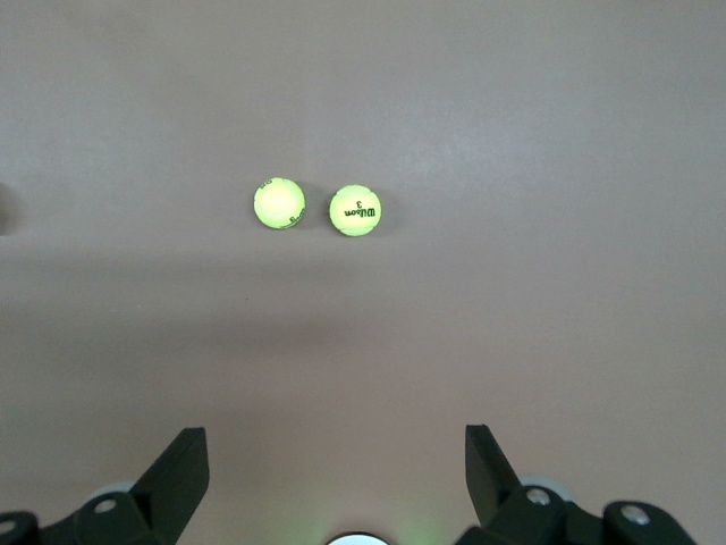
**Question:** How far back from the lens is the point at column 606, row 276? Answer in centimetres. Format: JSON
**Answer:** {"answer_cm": 63.2}

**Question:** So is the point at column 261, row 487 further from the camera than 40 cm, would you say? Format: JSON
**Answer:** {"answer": true}

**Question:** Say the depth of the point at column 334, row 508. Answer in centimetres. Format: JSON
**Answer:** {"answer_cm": 70.3}

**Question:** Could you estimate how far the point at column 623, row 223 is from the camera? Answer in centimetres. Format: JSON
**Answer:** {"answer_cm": 61.9}

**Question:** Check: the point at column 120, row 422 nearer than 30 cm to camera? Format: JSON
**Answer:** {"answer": false}

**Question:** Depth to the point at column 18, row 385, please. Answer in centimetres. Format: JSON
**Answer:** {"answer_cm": 67.7}

